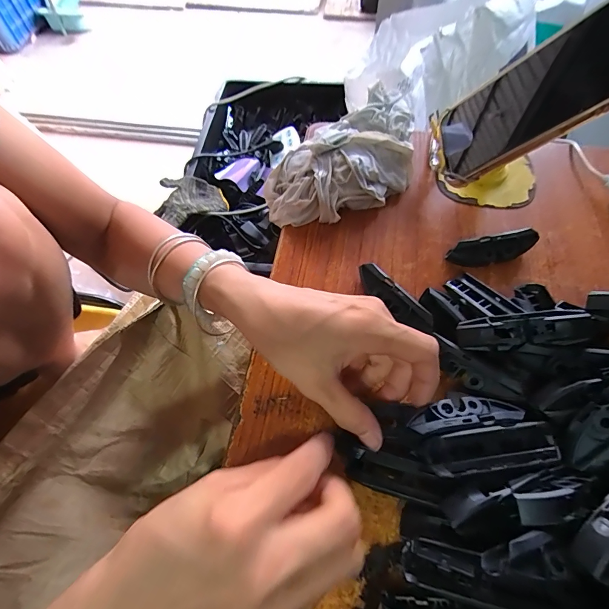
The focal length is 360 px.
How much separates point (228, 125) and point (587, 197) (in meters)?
0.841

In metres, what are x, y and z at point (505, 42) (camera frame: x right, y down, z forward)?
(0.336, -0.439, 0.612)

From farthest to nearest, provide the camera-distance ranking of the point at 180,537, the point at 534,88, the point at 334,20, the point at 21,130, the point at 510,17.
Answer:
the point at 334,20
the point at 510,17
the point at 534,88
the point at 21,130
the point at 180,537

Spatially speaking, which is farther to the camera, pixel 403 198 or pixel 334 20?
pixel 334 20

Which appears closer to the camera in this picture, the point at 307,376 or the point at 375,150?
the point at 307,376

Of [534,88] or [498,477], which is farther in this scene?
[534,88]

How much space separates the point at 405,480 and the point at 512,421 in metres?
0.070

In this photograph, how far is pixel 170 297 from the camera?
29.5 centimetres

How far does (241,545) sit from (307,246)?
0.231m

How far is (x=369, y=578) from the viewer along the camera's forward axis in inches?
8.09

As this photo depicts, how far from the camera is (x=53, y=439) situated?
1.089ft

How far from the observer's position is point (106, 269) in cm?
31.8

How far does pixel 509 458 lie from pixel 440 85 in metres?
0.640

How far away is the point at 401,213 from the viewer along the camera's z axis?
13.13 inches

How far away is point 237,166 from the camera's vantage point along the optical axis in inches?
32.88

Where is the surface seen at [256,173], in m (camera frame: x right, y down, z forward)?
(-0.108, -0.293, 0.810)

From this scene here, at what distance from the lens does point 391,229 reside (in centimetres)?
32.3

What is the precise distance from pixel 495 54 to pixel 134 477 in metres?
0.833

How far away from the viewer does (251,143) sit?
89.7 cm

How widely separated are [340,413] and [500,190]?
0.889ft

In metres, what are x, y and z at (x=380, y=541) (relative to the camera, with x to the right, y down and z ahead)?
(0.045, 0.139, 0.217)

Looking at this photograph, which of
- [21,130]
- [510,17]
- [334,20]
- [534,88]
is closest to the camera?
[21,130]

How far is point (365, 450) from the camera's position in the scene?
0.744ft
